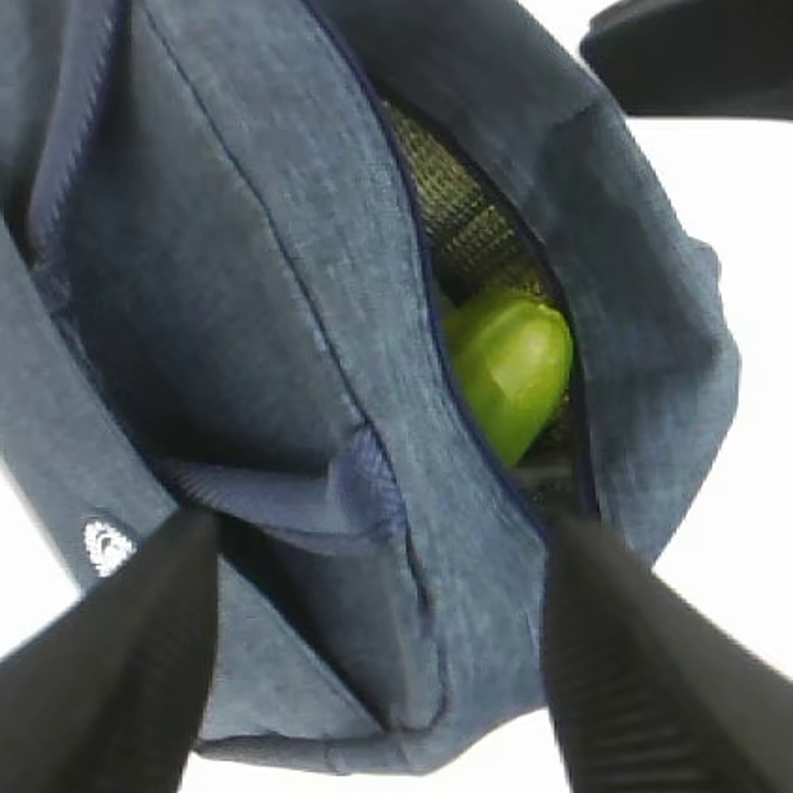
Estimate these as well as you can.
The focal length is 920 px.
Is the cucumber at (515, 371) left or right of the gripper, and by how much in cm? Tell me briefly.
3.2cm right.

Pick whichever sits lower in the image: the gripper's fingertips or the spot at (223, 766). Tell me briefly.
In the image, the spot at (223, 766) appears lower than the gripper's fingertips.

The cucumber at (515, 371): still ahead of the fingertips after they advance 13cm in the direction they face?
no

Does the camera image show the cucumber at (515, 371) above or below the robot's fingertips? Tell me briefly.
In the camera image, the cucumber at (515, 371) is above the robot's fingertips.

